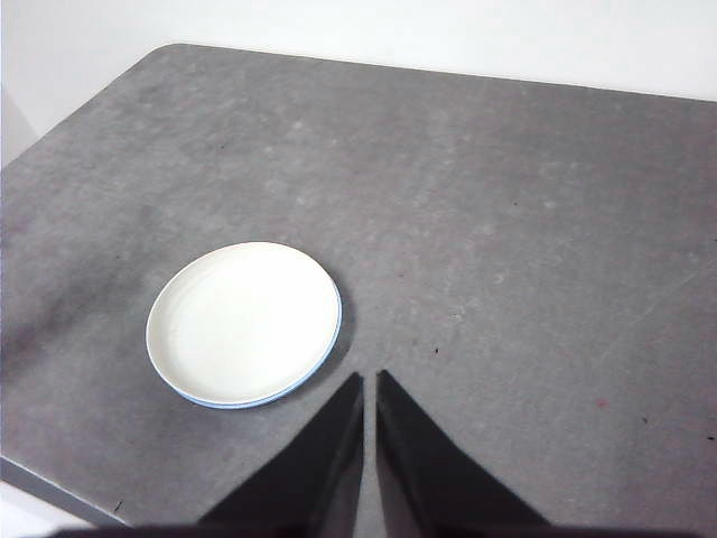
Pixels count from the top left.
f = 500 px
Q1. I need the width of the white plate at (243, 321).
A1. 19.8 centimeters

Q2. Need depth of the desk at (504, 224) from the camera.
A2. 62.2 centimeters

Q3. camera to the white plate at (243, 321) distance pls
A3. 55.8 centimeters

